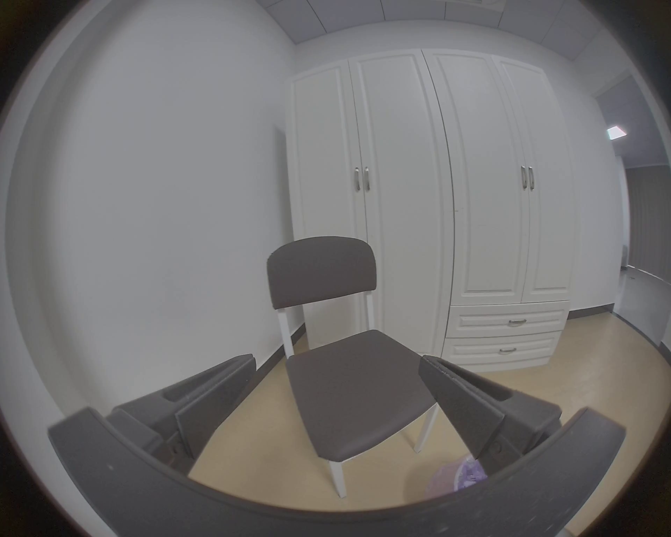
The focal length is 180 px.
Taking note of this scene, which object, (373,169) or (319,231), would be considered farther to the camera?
(319,231)

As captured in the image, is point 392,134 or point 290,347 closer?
point 290,347

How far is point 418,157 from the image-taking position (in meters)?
0.678

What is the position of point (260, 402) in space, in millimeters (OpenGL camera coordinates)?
(-397, -708, -786)

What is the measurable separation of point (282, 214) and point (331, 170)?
0.531 m

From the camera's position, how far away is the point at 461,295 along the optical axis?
0.753 metres

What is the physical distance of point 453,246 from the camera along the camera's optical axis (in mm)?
722

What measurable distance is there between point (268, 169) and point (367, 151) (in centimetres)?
65.3

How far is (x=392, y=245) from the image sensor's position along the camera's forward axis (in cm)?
81.3

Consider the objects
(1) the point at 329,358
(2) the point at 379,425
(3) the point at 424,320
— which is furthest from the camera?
(3) the point at 424,320

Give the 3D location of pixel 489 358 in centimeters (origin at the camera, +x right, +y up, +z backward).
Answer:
(86.4, -49.6, -75.6)

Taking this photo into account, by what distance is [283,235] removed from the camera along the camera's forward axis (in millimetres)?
1209

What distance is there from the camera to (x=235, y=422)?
64.8 cm

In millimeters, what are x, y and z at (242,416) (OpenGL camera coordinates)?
(-466, -734, -690)

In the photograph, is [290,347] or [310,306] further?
[310,306]

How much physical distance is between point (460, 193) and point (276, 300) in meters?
0.846

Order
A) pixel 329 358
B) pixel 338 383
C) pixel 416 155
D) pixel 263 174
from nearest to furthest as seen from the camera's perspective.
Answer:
pixel 338 383 → pixel 329 358 → pixel 416 155 → pixel 263 174

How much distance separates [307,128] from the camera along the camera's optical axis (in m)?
0.790

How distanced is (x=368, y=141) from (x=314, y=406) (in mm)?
1001

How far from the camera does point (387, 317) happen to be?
0.906 metres

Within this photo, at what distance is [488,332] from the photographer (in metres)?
0.731

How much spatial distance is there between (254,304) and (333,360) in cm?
61.9

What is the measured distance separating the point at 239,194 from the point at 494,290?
1360 millimetres
